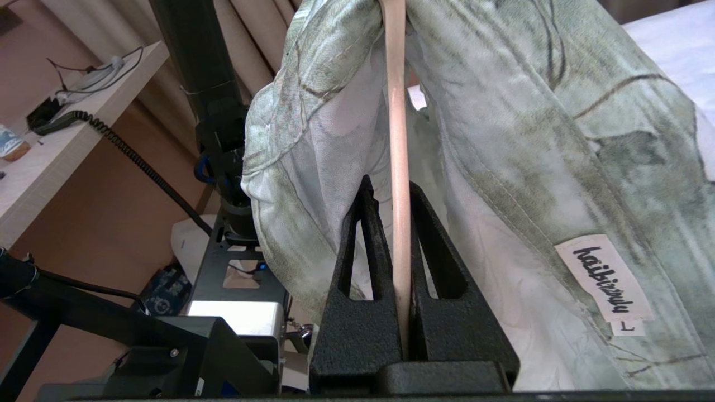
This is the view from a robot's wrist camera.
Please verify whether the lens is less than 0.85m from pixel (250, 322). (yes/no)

Yes

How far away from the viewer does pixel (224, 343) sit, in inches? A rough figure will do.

About 12in

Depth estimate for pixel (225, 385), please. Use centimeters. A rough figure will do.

About 32cm

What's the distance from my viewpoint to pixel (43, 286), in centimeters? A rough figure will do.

About 22cm

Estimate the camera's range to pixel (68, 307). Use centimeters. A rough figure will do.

About 23cm

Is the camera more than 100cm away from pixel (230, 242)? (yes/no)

No

